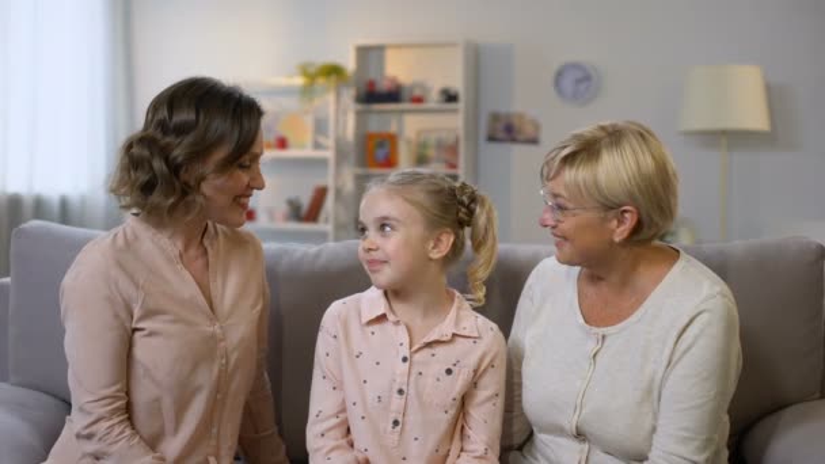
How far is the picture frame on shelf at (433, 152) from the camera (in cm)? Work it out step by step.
Endpoints: (414, 149), (459, 149)
Physical span ≈ 26.8 cm
Span in the image = 459 - 414 = 45 px
Focal length ≈ 900 px
Distance from the camera = focal length * physical span / span in the image = 900 * 26.8 / 45 = 536.0 cm
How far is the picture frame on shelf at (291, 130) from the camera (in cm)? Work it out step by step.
Endpoints: (263, 129), (313, 129)
Physical span ≈ 31.0 cm
Span in the image = 313 - 263 = 50 px
Distance from the camera = focal length * physical span / span in the image = 900 * 31.0 / 50 = 558.0 cm
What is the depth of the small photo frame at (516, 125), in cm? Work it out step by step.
Endpoints: (486, 125), (540, 129)
Physical span ≈ 32.4 cm
Span in the image = sqrt((540 - 486)^2 + (129 - 125)^2) = 54 px
Distance from the camera = focal length * physical span / span in the image = 900 * 32.4 / 54 = 540.0 cm
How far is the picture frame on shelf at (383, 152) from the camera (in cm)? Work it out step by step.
Endpoints: (381, 131), (381, 168)
Physical span ≈ 22.1 cm
Span in the image = 168 - 131 = 37 px
Distance from the camera = focal length * physical span / span in the image = 900 * 22.1 / 37 = 537.6 cm
